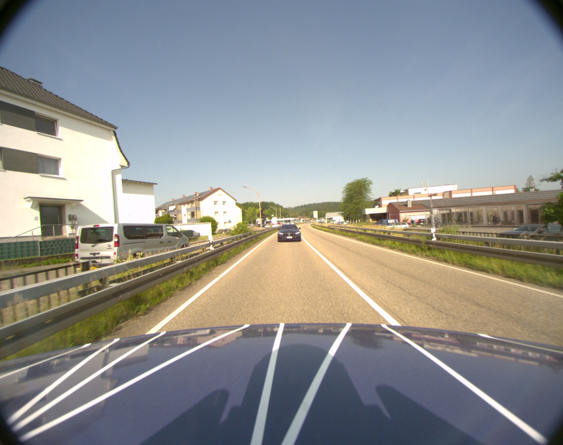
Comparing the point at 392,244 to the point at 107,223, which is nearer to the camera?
the point at 392,244

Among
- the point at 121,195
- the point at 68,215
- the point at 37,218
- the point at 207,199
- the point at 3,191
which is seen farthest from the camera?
the point at 207,199

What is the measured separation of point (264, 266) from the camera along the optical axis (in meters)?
7.68

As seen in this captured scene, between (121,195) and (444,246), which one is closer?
(444,246)

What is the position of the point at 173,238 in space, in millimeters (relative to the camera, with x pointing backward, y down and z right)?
(-10476, 708, -5803)

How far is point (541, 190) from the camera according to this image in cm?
4631

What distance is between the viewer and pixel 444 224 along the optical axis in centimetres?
4040

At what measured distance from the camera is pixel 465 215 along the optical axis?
39.8 meters

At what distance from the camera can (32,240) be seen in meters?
12.6

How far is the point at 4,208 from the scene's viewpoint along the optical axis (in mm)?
11703

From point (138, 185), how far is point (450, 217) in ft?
210

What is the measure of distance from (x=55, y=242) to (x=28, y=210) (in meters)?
2.47

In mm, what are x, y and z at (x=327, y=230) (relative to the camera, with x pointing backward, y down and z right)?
(-30286, 905, 6800)

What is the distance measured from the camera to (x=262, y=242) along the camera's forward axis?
1728 cm

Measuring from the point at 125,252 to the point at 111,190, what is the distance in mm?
12978

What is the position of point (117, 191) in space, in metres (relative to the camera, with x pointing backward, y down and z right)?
(-17.11, -2.84, -14.27)

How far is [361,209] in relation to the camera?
70.6m

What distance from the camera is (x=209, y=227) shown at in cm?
3618

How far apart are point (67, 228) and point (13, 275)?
678 centimetres

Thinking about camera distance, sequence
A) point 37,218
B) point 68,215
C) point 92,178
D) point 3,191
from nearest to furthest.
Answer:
point 3,191, point 37,218, point 68,215, point 92,178

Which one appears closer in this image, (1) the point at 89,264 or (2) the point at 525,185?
(1) the point at 89,264

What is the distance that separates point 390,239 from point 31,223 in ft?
73.3

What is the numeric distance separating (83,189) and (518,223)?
58.5 metres
